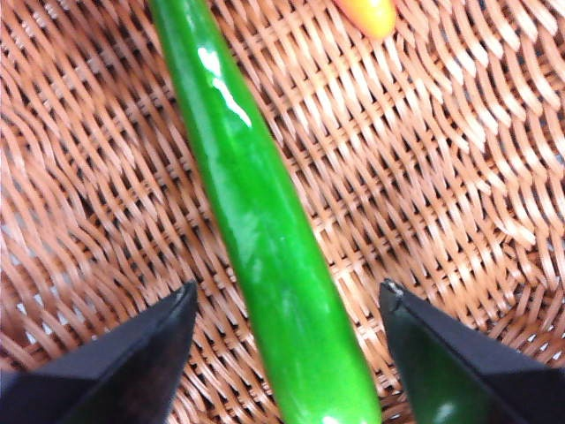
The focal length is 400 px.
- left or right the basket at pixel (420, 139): Right
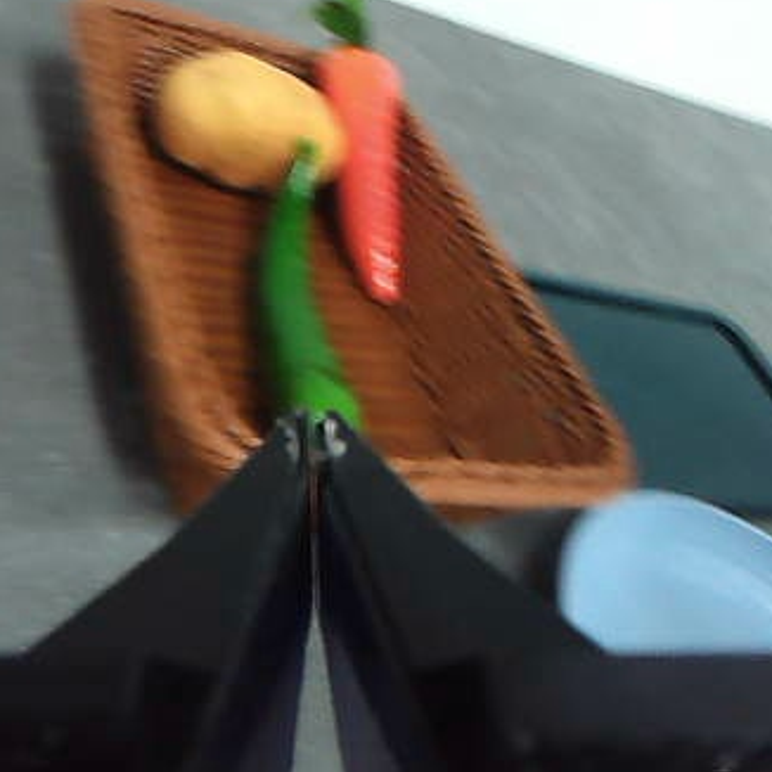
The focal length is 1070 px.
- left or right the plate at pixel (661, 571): Right
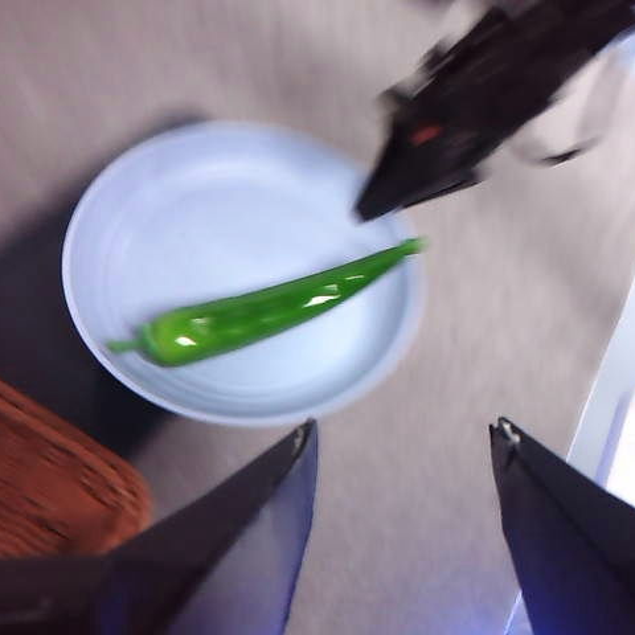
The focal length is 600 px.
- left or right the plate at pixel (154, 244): Left
